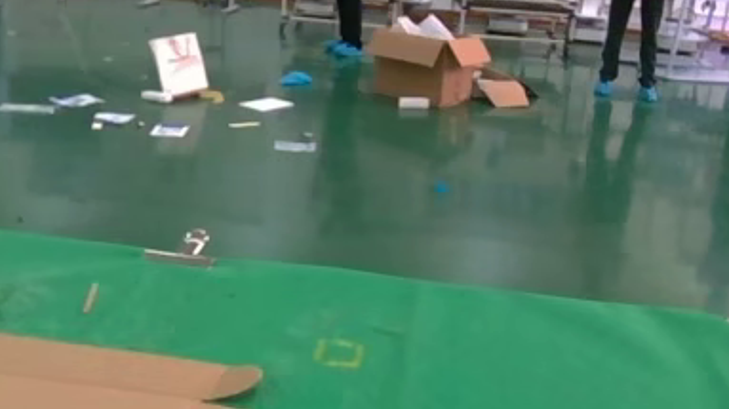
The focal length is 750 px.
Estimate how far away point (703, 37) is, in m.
4.976
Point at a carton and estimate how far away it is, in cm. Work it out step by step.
Pixel: (417, 65)
Edges: (376, 63), (472, 74)
Span in pixels = √((472 − 376)² + (74 − 63)²) = 97 px
Real span ≈ 56.1 cm
Depth = focal length × real span ÷ span in pixels = 750 × 56.1 ÷ 97 = 433.8 cm
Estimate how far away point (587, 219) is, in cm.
279.7
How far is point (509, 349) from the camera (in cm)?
66.1
